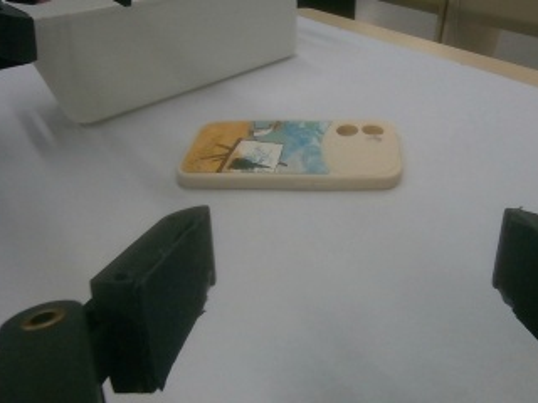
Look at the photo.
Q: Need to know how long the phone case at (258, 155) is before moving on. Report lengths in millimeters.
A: 162 mm.
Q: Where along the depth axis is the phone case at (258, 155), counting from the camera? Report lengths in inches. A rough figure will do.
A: 11 in.
